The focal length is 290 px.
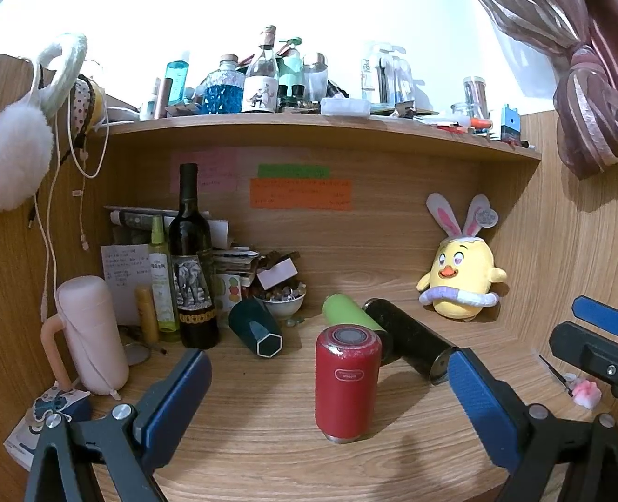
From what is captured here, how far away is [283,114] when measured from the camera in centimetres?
34.9

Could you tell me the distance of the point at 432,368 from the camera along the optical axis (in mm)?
338

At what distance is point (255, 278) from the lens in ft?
1.809

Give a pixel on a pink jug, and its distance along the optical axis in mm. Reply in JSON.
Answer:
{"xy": [91, 334], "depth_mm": 269}

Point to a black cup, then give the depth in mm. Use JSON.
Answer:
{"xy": [412, 341], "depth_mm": 384}

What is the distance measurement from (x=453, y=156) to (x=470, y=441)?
55.8 centimetres

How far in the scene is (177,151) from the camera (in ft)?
1.788

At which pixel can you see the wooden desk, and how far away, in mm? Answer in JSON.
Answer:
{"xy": [256, 471], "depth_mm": 218}

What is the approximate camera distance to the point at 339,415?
24.0 centimetres

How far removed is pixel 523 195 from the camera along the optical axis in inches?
17.66

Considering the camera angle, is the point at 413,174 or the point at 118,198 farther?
the point at 413,174

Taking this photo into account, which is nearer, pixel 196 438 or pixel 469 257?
pixel 196 438

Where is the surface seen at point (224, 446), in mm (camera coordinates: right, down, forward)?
(-97, 209, 247)

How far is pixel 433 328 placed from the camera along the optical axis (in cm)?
52.3

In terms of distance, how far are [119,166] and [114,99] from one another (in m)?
0.137

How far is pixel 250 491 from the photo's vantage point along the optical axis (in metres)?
0.192

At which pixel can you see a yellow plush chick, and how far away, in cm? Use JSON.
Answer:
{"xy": [459, 281], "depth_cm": 51.2}

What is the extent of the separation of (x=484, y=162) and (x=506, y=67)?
288mm

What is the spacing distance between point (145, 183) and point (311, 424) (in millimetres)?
569

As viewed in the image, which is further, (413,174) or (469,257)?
(413,174)

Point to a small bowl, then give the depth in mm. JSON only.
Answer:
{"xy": [284, 299], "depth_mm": 531}

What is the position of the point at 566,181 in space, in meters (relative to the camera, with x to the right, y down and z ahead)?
(0.435, -0.131, 0.330)

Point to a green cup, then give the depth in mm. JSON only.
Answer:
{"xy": [347, 313], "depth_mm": 464}
